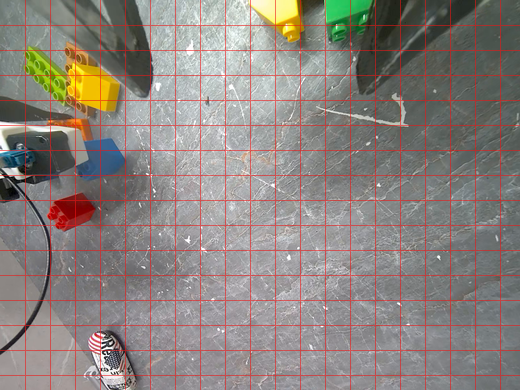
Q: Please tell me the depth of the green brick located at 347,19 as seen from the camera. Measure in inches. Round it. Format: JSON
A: {"answer_in": 5}
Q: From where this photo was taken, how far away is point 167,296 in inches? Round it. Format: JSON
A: {"answer_in": 13}
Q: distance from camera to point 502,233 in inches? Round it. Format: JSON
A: {"answer_in": 7}
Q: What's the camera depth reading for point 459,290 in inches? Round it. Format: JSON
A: {"answer_in": 7}
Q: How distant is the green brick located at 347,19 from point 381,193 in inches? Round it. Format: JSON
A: {"answer_in": 5}
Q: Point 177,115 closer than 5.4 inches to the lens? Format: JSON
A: {"answer": false}
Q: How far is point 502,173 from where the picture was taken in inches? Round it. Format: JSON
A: {"answer_in": 6}
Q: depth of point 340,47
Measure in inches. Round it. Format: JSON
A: {"answer_in": 7}
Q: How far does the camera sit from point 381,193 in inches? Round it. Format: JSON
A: {"answer_in": 7}
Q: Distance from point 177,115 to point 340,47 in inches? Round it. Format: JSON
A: {"answer_in": 6}
